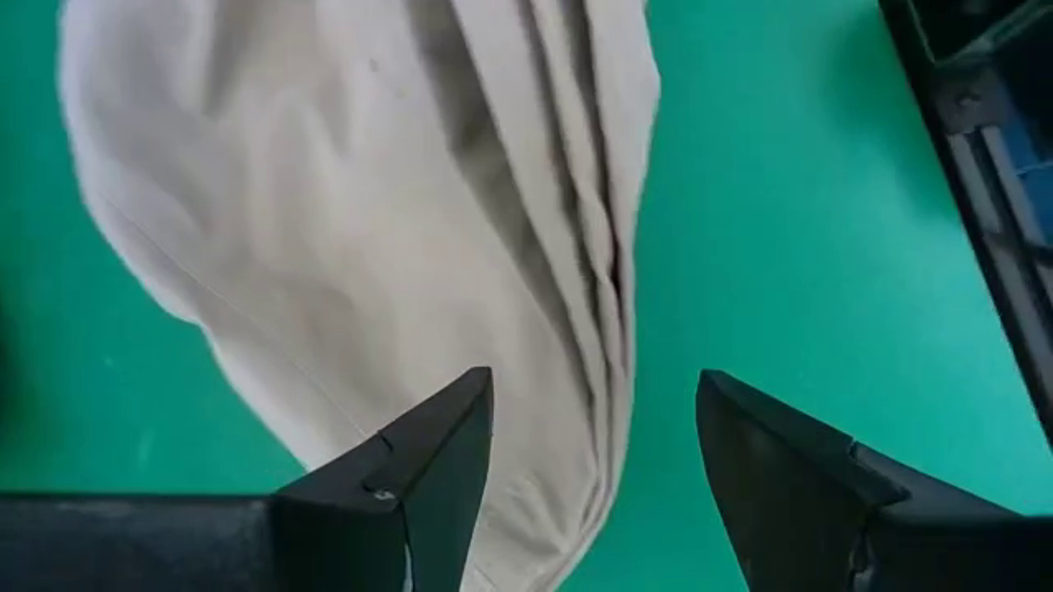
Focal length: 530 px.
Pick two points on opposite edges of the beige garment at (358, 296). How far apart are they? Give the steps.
Actual span ≈ 15.1 cm
Edges: (155, 296), (630, 296)
Span in the image = 630 − 155 = 475 px
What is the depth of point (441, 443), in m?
0.07
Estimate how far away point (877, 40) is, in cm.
20.7
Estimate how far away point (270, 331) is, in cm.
16.5
